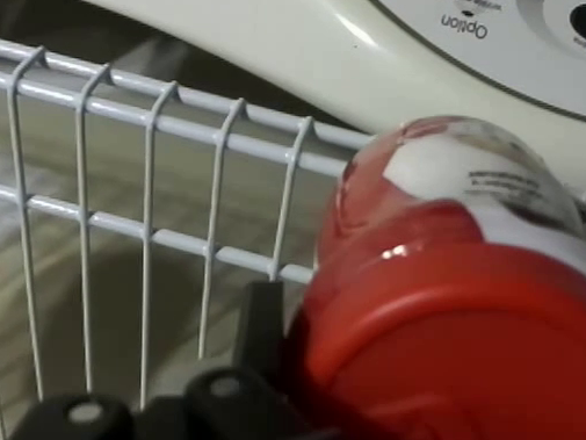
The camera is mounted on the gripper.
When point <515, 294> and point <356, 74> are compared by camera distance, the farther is point <356, 74>.
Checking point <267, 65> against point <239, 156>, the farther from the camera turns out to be point <267, 65>.
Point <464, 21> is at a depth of 17 inches.
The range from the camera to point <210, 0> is 19 inches.
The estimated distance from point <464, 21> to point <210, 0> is 6 inches.
